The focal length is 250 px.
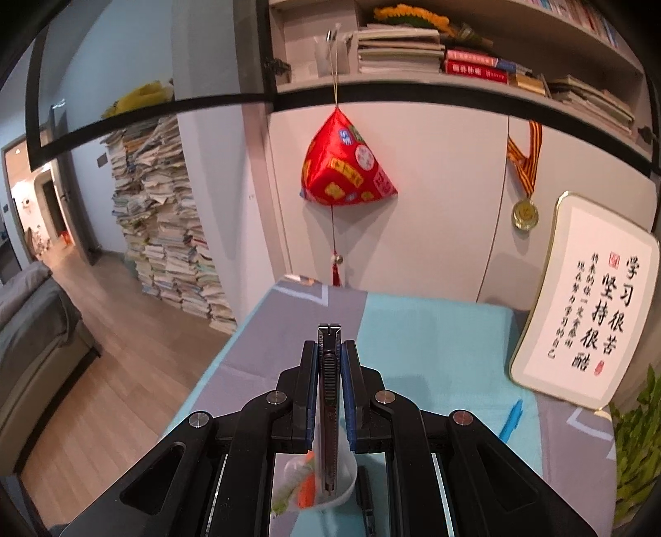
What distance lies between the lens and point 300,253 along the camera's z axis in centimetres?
68.3

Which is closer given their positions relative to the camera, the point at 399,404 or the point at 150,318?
the point at 399,404

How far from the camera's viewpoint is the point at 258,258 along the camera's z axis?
2.187ft

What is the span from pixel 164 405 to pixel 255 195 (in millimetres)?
853

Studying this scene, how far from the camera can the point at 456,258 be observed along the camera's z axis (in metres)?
0.532

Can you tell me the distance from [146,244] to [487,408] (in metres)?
1.435

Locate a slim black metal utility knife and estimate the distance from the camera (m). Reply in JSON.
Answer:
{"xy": [328, 397], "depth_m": 0.109}

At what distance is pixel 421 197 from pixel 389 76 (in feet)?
0.879

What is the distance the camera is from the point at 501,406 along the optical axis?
0.221 metres

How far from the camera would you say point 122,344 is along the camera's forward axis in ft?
3.353

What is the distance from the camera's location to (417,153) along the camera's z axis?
0.433 meters

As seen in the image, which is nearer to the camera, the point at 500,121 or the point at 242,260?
the point at 500,121

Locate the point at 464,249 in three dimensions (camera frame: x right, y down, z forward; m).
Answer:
(0.305, -0.074, 0.513)

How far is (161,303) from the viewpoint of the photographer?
50.09 inches

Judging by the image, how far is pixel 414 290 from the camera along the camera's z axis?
62.4 centimetres

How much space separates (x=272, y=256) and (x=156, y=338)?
2.916 feet

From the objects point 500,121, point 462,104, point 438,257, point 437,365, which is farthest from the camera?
point 438,257

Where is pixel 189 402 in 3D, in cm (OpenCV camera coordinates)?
(-17.6, 15.2, 26.0)
